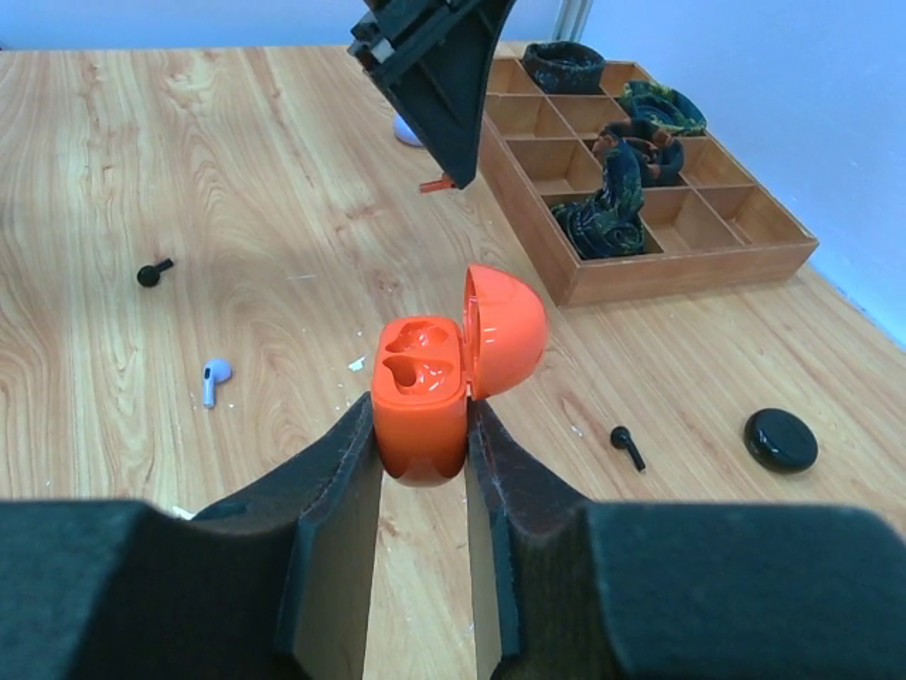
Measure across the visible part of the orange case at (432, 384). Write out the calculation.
Actual size ≈ 4.7 cm
Endpoints: (381, 454), (512, 276)
Size in the image = √((512 - 381)² + (454 - 276)²) = 221 px
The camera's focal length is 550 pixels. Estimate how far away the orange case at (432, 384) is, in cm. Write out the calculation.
Depth = focal length × actual size / size in the image = 550 × 4.7 / 221 = 11.7 cm
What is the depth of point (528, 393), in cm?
39.6
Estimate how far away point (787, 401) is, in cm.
43.6
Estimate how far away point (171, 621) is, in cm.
4.0
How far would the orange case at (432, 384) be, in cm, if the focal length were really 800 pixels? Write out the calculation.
Depth = focal length × actual size / size in the image = 800 × 4.7 / 221 = 17.0 cm
